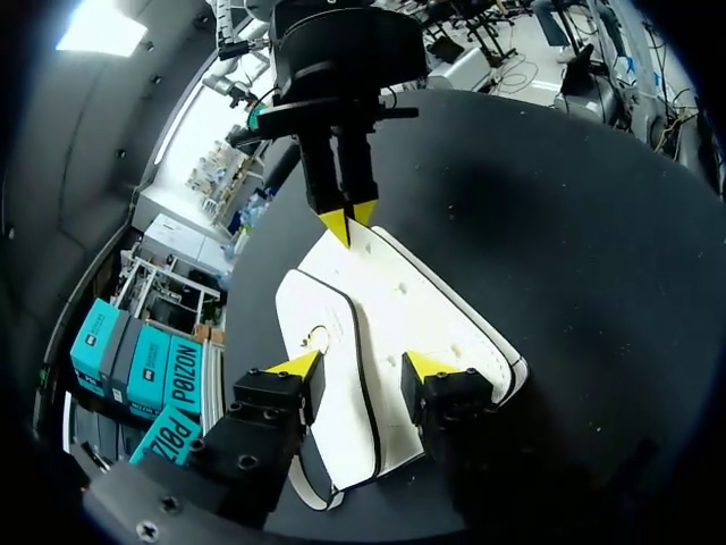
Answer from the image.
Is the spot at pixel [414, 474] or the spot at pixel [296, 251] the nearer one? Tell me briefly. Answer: The spot at pixel [414, 474], I think.
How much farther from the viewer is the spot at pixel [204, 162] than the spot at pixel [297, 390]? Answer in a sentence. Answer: I'd say 151.1 in.
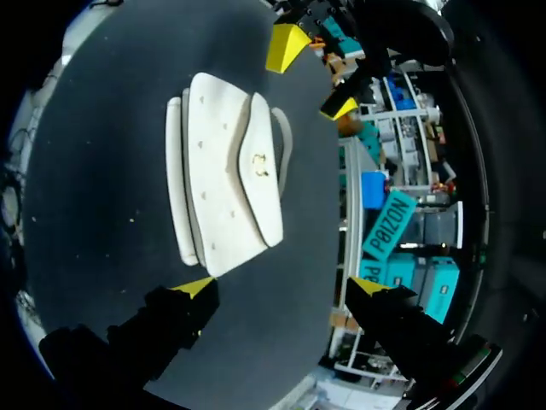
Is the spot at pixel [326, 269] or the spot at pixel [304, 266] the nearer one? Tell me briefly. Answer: The spot at pixel [304, 266], I think.
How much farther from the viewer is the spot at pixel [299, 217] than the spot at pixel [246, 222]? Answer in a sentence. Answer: I'd say 7.2 in.
